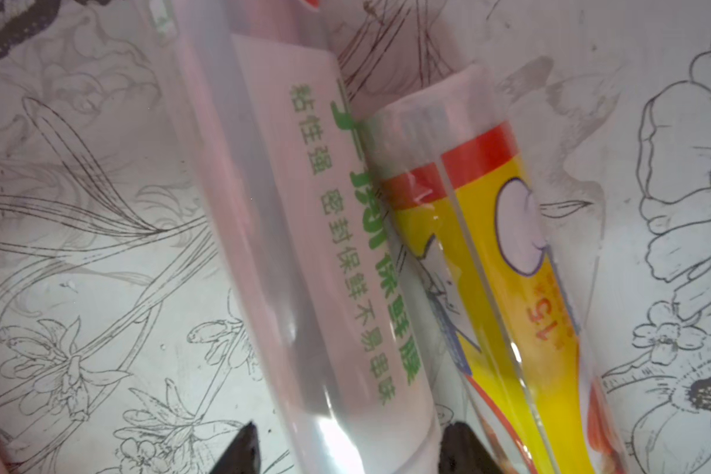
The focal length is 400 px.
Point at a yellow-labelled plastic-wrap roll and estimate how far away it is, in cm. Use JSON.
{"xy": [439, 140], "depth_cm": 10.2}
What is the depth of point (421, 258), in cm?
11.4
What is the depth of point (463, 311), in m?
0.111
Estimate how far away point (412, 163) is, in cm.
10.5
